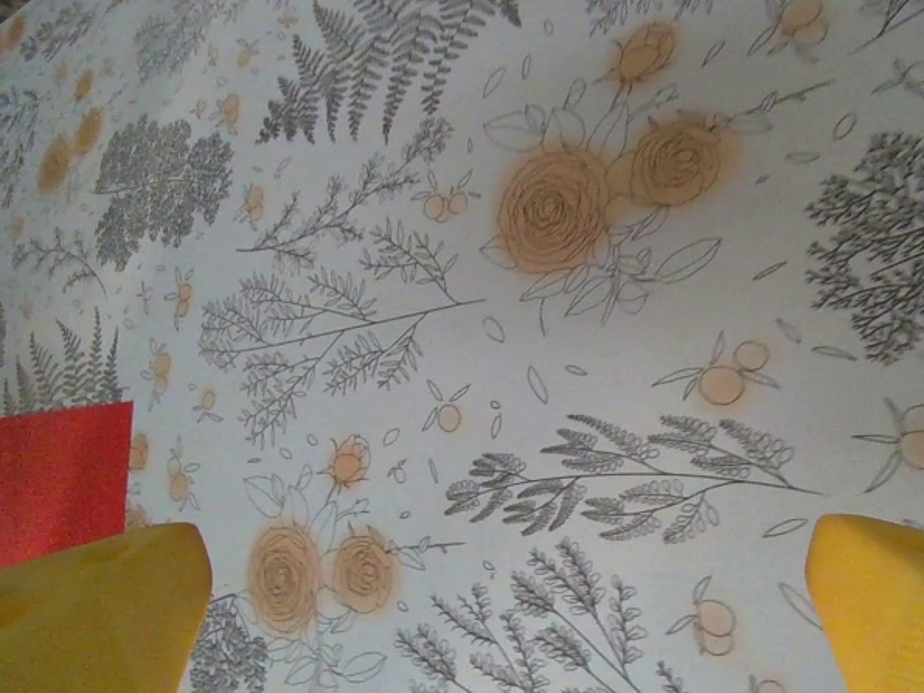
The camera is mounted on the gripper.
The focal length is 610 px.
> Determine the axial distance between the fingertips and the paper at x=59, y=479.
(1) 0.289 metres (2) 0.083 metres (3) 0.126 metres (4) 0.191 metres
4
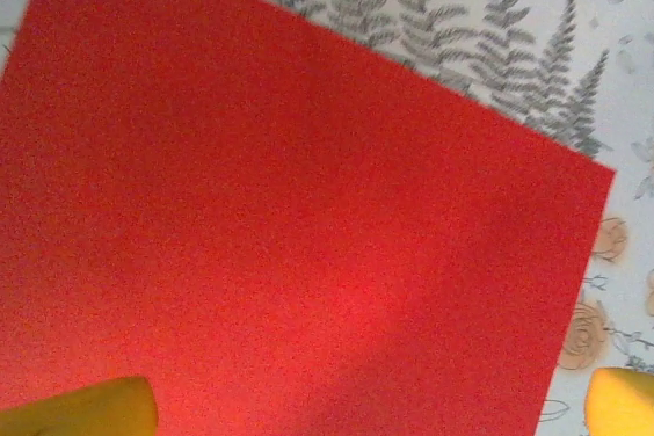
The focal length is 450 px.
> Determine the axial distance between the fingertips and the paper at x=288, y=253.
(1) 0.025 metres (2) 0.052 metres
2
